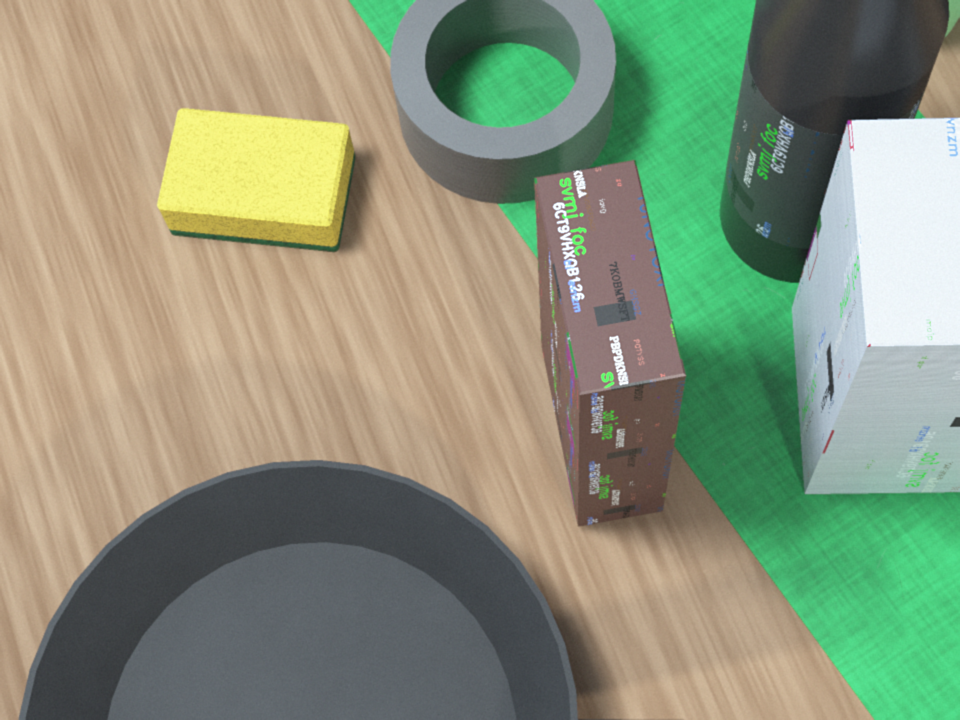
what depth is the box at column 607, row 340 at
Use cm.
66.0 centimetres
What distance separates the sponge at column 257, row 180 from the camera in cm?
85.8 centimetres
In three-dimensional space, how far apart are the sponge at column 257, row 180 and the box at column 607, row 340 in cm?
26.5 centimetres
